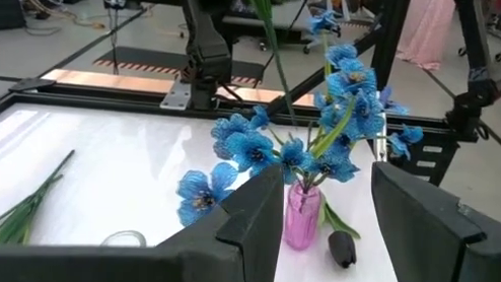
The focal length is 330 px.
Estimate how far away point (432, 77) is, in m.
3.861
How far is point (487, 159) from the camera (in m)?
2.448
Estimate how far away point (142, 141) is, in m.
0.606
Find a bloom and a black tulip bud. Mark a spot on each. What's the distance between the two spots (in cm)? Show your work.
Bloom: at (202, 197), depth ≈ 16.5 cm
Black tulip bud: at (341, 241), depth ≈ 42.7 cm
Gap in the image plane ≈ 15.7 cm
Depth gap = 42.7 - 16.5 = 26.2 cm
Total distance = √(gap in the image plane² + depth gap²) = √(15.7² + 26.2²) = 30.5 cm
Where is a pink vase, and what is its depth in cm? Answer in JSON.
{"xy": [303, 207], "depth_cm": 41.7}
